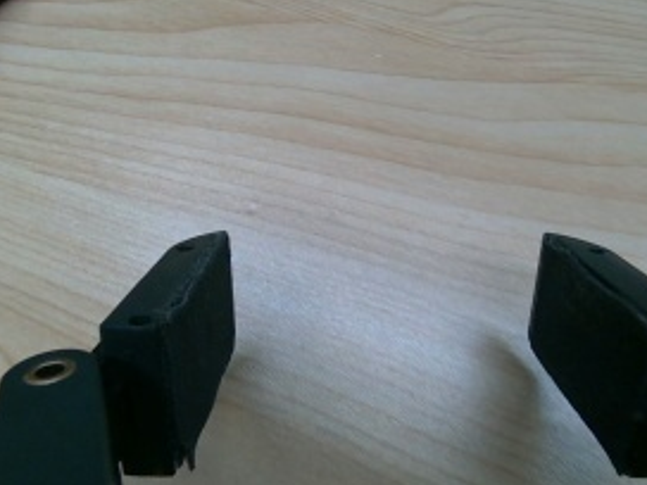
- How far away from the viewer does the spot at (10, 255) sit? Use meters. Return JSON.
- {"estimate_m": 0.123}
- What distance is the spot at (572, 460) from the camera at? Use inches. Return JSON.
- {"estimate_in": 3.8}
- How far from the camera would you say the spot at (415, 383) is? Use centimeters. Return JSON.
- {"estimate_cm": 10.5}
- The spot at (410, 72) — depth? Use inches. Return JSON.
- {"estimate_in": 6.2}
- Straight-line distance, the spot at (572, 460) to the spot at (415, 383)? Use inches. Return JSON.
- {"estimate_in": 1.3}
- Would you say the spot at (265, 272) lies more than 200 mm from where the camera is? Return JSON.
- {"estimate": false}
